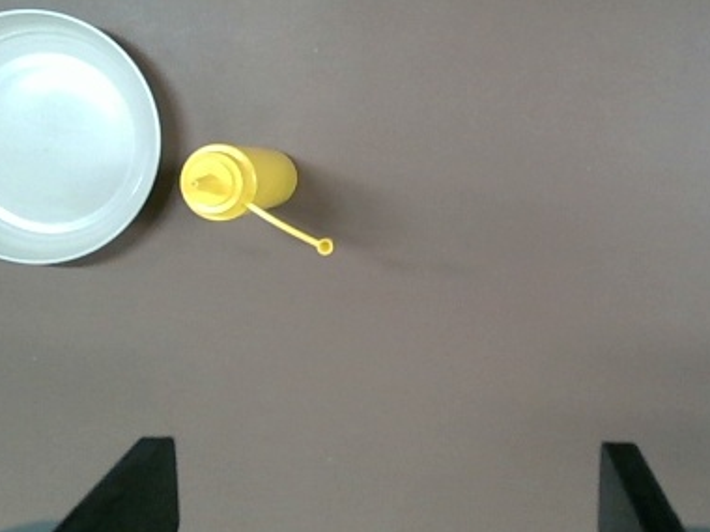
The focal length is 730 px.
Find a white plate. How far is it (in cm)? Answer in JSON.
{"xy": [32, 118], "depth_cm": 57.8}
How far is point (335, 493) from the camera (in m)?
0.603
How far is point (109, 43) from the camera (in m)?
0.555
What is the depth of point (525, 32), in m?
0.582
